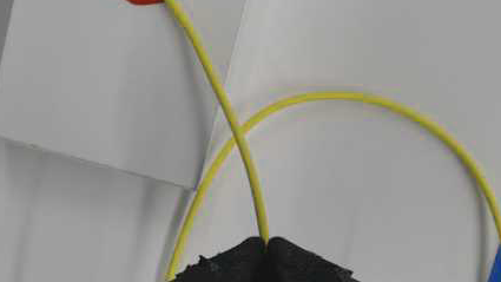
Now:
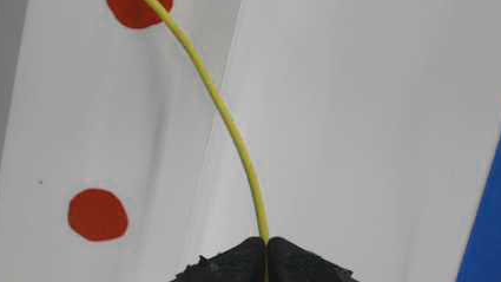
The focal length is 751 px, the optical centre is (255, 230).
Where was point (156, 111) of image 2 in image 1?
out of view
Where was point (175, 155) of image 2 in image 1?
out of view
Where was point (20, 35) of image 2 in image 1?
out of view
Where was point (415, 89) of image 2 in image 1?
out of view
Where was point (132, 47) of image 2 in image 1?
out of view
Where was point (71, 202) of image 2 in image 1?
out of view
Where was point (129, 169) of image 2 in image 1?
out of view
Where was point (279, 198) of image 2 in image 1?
out of view
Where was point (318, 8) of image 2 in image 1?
out of view
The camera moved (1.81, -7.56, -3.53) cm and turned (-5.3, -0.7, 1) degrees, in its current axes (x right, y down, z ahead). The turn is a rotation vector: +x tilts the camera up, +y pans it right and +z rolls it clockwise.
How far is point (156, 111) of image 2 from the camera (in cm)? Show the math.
Same point in image 1: out of view, so can't triangulate
Depth: about 20.4 cm
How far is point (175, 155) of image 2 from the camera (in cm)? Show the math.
Same point in image 1: out of view, so can't triangulate
Depth: about 20.9 cm
